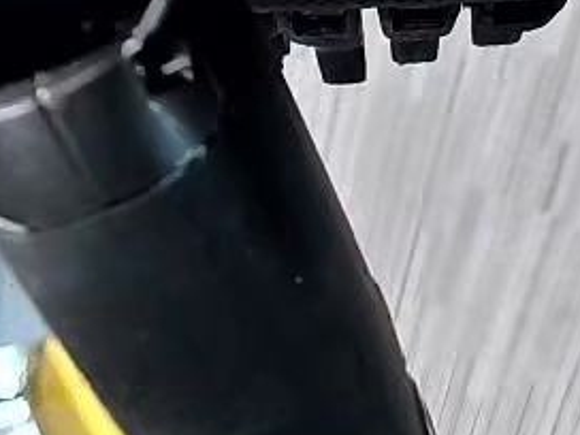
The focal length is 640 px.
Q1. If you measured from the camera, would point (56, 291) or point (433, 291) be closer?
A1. point (56, 291)

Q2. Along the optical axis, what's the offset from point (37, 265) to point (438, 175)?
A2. 83.3 centimeters

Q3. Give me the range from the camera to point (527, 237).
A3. 77.5 centimeters

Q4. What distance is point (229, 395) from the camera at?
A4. 8.5 centimeters

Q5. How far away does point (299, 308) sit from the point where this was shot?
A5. 8.4 centimeters

